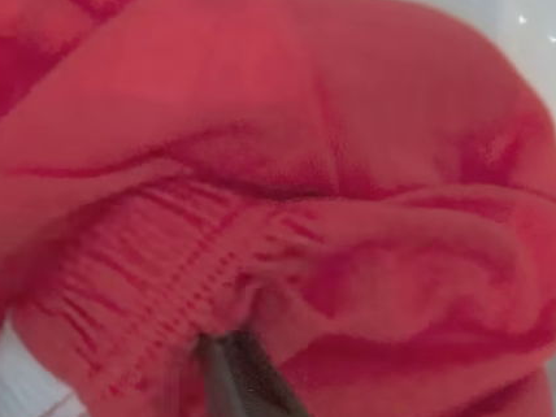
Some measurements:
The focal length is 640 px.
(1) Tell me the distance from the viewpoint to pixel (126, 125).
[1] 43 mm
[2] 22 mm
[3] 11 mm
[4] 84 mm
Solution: 4
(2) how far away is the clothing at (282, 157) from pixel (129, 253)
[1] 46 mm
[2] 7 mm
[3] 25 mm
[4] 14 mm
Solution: 3
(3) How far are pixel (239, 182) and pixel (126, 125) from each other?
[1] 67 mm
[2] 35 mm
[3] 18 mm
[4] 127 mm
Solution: 3
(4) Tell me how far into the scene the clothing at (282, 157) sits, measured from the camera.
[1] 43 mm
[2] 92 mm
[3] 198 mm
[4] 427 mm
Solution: 2
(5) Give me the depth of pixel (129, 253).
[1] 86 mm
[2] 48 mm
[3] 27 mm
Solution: 1
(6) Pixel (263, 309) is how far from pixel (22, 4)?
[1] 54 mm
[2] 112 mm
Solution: 1
